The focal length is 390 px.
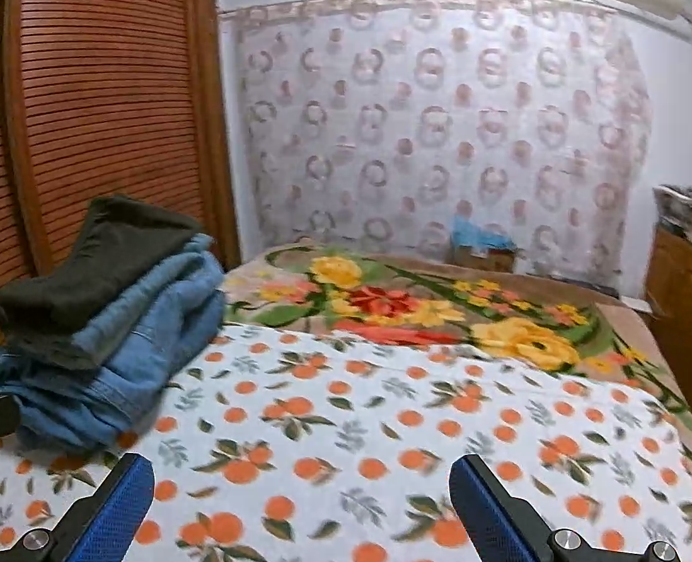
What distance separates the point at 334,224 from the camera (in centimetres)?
216.8

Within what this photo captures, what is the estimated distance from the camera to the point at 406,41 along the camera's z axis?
5.529 ft

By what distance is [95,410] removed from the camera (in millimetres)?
275

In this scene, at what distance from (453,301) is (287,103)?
145.9 centimetres

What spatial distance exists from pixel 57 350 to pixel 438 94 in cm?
191.8

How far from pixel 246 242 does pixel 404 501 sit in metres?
2.210

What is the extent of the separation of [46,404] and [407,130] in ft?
6.300

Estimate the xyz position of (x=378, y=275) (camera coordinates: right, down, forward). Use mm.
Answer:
(112, -22, 1348)

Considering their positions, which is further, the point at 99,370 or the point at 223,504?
the point at 99,370

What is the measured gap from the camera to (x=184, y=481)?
254 mm

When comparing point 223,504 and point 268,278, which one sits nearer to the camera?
point 223,504

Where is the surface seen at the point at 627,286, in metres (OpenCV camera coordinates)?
(1.478, -0.048, 1.664)

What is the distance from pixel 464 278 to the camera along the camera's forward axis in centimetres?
133.0

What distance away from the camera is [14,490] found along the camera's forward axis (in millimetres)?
214

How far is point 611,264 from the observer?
1.670 metres

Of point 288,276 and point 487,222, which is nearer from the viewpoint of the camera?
point 288,276

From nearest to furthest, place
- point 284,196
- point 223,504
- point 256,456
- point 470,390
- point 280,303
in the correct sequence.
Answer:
1. point 223,504
2. point 256,456
3. point 470,390
4. point 280,303
5. point 284,196

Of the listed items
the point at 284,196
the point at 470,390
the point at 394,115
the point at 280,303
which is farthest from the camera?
the point at 284,196

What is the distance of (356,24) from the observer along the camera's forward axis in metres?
1.719

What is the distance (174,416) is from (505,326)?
3.053 ft

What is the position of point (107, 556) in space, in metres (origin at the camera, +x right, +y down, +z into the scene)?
(-0.056, 0.063, 0.062)

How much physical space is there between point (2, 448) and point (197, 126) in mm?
1242

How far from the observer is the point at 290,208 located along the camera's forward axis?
221.6cm
